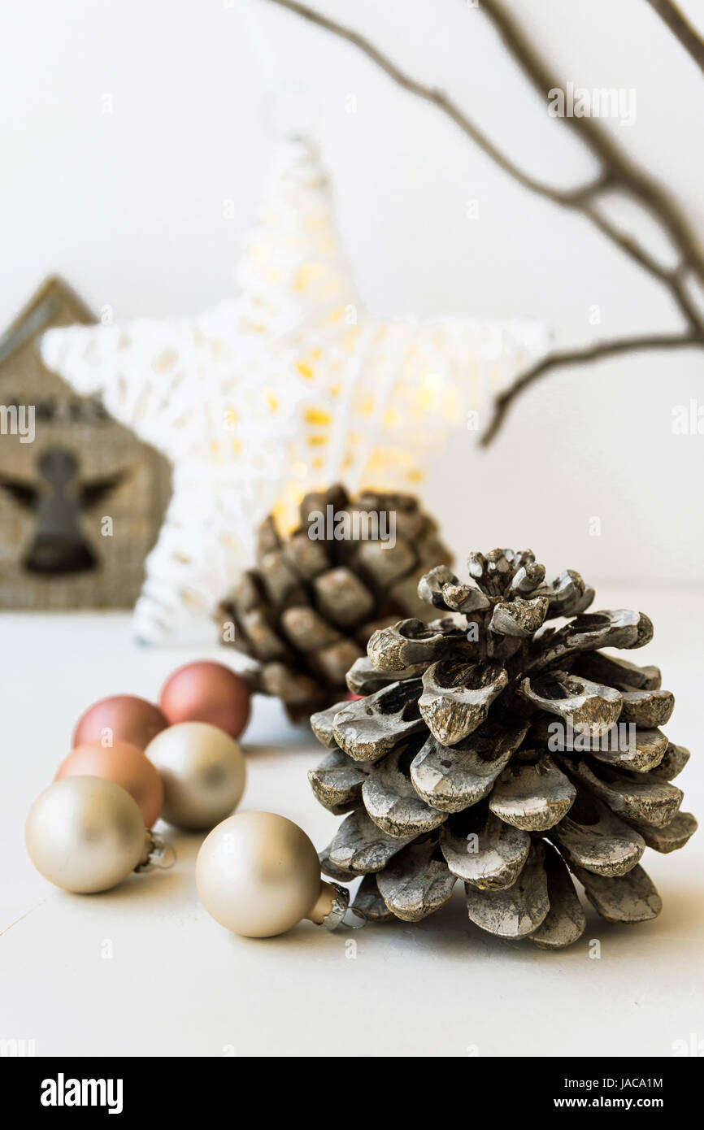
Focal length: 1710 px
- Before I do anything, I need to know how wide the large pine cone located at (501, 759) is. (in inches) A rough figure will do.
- For the large pine cone located at (501, 759), the width is 3in.
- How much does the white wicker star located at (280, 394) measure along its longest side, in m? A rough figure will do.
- At its longest, the white wicker star located at (280, 394) measures roughly 0.21m.
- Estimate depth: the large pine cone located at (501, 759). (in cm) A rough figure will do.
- The large pine cone located at (501, 759) lies at roughly 37cm from the camera.
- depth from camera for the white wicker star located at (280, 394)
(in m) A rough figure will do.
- From the viewpoint of this photo, the white wicker star located at (280, 394) is 0.72m away.
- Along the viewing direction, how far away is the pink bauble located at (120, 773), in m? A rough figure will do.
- The camera is separated from the pink bauble located at (120, 773) by 0.43m.
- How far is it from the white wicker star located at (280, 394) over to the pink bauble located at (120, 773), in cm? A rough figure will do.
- The vector from the white wicker star located at (280, 394) to the pink bauble located at (120, 773) has a length of 31cm.
